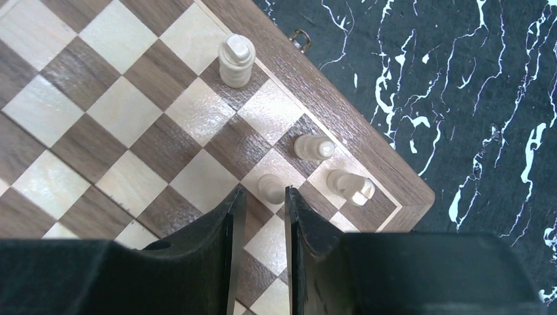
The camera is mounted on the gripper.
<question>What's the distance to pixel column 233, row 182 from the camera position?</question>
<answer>7.0 in</answer>
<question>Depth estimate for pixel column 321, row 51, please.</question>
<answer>8.0 in</answer>
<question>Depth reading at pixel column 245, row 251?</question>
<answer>7.2 in</answer>
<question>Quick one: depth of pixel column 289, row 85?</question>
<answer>7.0 in</answer>
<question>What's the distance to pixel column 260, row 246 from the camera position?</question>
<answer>7.2 in</answer>
